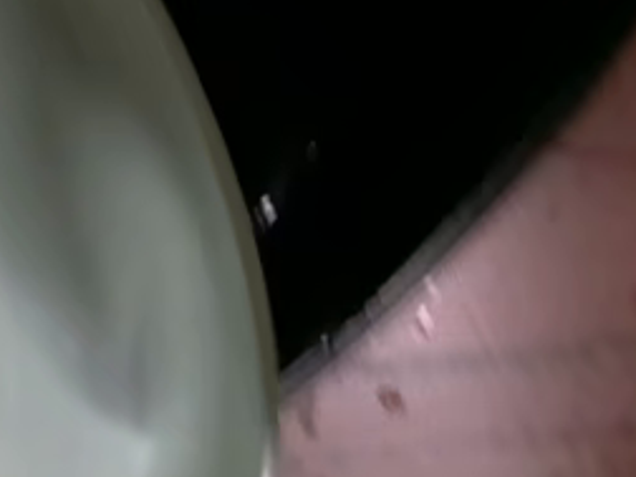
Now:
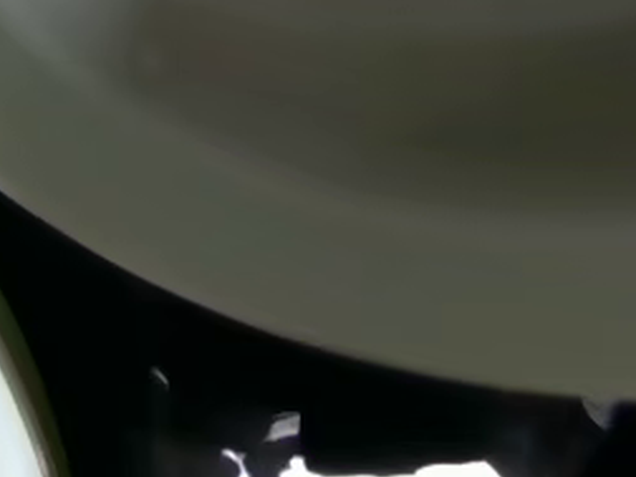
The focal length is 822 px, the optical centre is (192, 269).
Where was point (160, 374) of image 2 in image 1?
moved
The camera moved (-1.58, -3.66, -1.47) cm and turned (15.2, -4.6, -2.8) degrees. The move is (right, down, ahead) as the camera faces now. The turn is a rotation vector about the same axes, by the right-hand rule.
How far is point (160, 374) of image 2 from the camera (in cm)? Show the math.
Match in image 1: it moved, so can't triangulate
Estimated depth ≈ 11.4 cm
